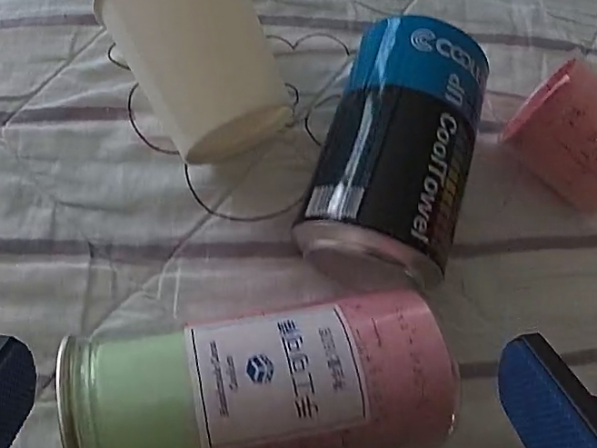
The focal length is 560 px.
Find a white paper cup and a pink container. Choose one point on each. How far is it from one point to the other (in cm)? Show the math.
White paper cup: pixel (176, 8), depth ~ 22.6 cm
Pink container: pixel (575, 135), depth ~ 23.0 cm
Difference in the image plane ~ 18.8 cm
Depth difference = 23.0 - 22.6 = 0.4 cm
Total distance = sqrt(difference in the image plane**2 + depth difference**2) = sqrt(18.8**2 + 0.4**2) = 18.8 cm
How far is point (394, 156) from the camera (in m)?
0.209
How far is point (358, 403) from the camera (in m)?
0.167
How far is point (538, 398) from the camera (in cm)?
9.1
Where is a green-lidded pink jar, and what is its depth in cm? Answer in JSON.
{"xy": [202, 406], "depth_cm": 16.2}
